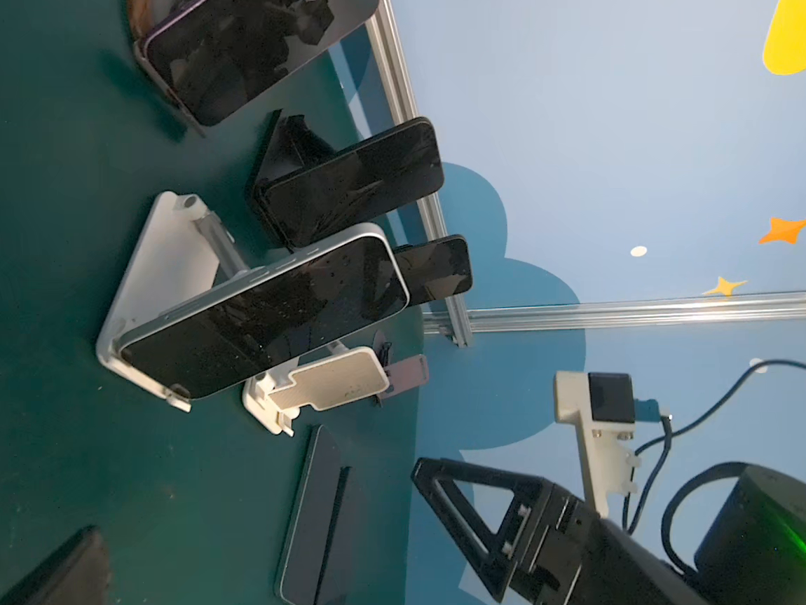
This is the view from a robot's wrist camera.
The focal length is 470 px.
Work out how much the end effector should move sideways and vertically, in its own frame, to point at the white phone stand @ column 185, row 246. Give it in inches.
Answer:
left 4.0 in / down 1.6 in
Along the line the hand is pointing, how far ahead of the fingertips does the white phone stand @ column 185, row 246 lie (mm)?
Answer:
204 mm
